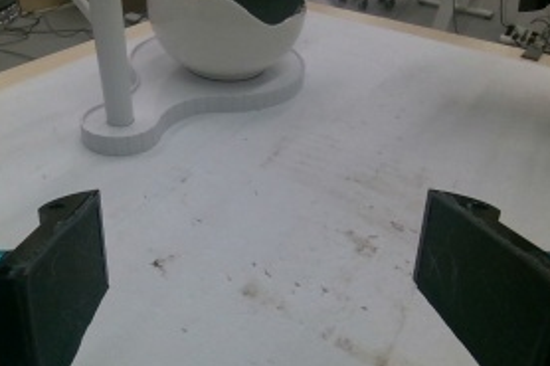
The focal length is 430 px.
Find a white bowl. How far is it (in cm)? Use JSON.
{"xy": [216, 38], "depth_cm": 33.3}
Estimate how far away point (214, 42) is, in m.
0.34
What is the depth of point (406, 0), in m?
3.10
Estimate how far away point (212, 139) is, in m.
0.33
